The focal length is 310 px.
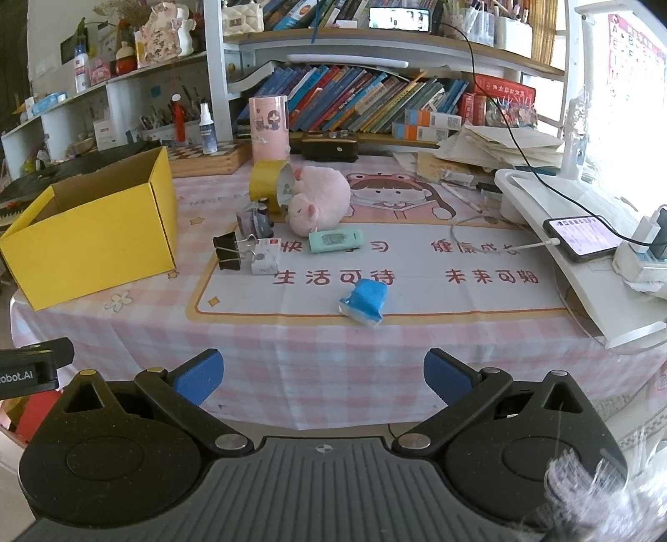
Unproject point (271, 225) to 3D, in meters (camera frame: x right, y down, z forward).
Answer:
(-0.068, -0.068, 0.407)

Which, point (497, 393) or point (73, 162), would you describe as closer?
point (497, 393)

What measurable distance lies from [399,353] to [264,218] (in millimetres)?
236

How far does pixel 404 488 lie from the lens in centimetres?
4.3

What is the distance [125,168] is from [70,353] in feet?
1.297

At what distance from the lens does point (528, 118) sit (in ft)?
2.147

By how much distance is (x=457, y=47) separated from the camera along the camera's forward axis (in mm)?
549

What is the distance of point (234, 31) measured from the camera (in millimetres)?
563

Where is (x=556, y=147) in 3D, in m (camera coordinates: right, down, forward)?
(0.501, -0.277, 0.483)

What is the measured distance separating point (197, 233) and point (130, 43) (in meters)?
0.770

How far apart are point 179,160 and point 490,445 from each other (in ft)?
2.423

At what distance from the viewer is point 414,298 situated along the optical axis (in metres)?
0.315

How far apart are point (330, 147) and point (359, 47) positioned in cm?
35.8

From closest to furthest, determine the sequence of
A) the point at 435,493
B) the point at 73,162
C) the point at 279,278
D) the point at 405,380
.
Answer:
1. the point at 435,493
2. the point at 405,380
3. the point at 279,278
4. the point at 73,162

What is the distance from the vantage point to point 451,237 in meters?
0.410

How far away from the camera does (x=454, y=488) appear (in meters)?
0.042

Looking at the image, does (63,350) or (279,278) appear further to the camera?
(279,278)

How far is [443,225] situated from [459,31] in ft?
1.658

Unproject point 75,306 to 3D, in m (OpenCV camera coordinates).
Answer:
(-0.315, 0.038, 0.306)

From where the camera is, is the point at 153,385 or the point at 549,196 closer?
the point at 153,385

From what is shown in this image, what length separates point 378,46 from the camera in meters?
0.683

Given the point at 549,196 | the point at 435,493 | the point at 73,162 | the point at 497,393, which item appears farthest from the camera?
the point at 73,162

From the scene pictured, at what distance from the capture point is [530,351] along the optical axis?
0.868ft
